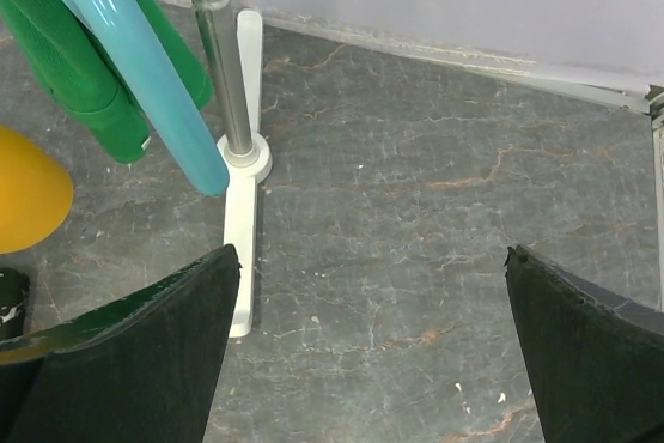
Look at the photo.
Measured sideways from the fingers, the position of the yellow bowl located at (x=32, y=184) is 0.237 m left.
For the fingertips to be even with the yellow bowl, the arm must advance 0.135 m.
